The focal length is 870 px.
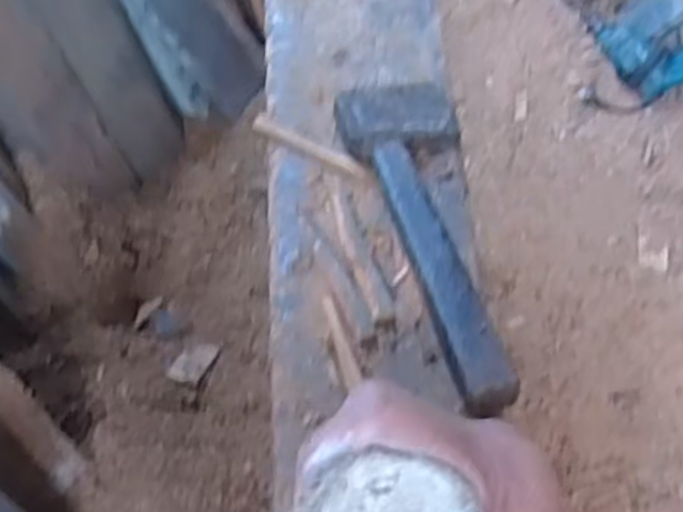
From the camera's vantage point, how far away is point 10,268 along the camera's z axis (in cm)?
116.3

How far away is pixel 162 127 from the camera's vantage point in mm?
1426

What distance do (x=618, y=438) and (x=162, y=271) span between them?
0.737 m

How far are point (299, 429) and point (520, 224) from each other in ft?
2.919

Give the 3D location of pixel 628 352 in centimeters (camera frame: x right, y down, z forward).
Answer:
(45.0, 15.2, 135.1)

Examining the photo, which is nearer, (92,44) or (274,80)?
(274,80)

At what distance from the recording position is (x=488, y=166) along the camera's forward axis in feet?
5.012

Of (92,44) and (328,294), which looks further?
(92,44)

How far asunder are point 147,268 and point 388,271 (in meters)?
0.701

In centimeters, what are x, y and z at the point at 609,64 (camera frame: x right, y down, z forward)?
(49.9, -35.7, 160.7)

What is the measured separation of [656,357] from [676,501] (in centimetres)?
22.4

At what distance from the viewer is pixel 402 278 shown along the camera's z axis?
2.411 ft

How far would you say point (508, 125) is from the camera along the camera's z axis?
1563 millimetres

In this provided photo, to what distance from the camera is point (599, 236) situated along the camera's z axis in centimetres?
146.6

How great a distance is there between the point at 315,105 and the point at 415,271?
0.219 meters

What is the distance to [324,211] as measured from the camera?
77.4 cm

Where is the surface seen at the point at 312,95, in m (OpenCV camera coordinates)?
(-0.029, -0.158, 0.852)

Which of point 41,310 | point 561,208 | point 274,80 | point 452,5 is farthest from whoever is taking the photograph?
point 452,5

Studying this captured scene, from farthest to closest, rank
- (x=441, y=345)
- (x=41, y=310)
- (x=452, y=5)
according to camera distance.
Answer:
(x=452, y=5) → (x=41, y=310) → (x=441, y=345)

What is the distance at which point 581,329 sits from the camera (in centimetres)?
138.1

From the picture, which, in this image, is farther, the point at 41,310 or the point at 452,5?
the point at 452,5

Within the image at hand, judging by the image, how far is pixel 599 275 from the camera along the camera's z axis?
142.4 cm

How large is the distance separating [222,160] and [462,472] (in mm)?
1286
